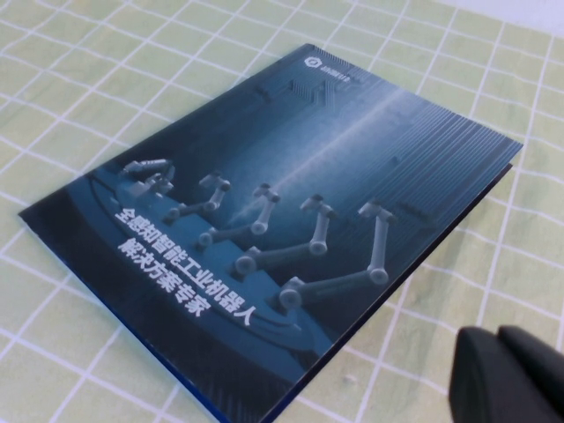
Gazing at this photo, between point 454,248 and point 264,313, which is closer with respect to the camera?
point 264,313

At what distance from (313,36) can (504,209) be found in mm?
247

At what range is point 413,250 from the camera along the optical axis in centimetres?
35.9

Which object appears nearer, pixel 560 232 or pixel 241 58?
pixel 560 232

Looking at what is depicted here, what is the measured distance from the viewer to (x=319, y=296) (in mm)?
333

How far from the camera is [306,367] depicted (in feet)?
0.999

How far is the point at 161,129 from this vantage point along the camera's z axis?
423 mm

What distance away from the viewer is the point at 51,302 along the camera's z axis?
0.324 m

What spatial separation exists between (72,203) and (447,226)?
0.847 ft

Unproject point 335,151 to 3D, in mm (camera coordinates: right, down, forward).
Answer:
(43, -56, 414)

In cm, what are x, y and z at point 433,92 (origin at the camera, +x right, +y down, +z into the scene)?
(13.6, -11.7, 48.0)

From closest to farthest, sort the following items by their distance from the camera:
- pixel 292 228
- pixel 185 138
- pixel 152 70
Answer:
pixel 292 228 < pixel 185 138 < pixel 152 70

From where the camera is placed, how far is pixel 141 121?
42.7cm

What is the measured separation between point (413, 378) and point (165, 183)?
21.0 centimetres

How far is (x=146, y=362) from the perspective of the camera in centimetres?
30.6

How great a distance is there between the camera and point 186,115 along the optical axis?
42.9 cm

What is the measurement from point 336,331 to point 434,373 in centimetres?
6.2

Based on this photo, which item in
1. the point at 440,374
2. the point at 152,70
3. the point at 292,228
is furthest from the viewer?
the point at 152,70

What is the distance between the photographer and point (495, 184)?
41.5 cm

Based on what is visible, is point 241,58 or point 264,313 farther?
point 241,58

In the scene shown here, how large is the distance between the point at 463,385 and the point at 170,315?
23.2 cm

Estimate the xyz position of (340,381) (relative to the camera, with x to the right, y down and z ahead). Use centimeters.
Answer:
(3.5, 9.1, 30.9)

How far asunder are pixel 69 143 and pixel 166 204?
0.100 metres
